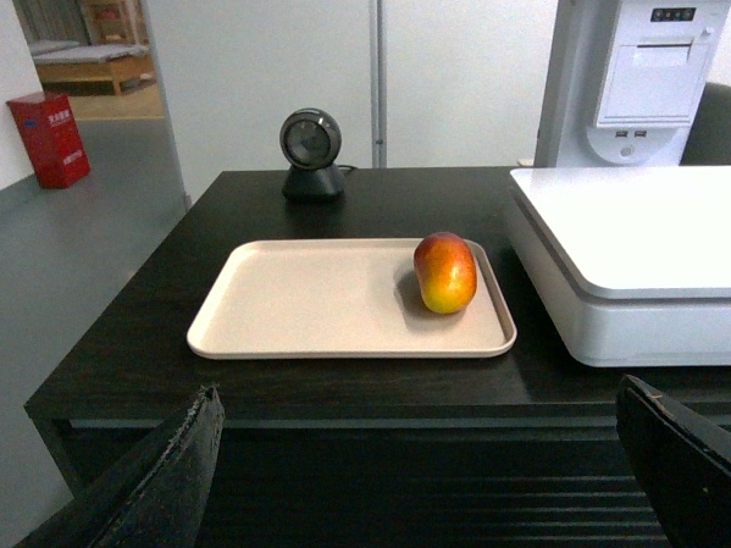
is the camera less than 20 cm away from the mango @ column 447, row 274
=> No
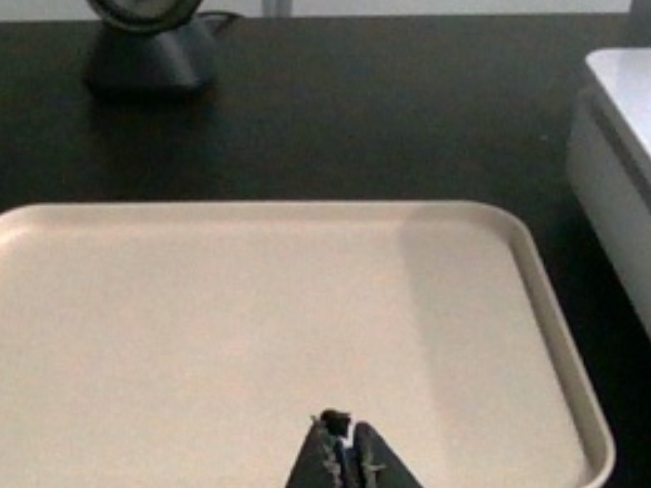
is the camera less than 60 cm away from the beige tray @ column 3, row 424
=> Yes
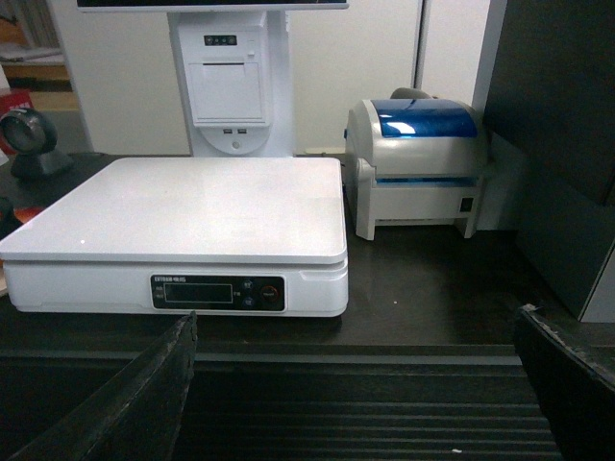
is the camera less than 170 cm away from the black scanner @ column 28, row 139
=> Yes
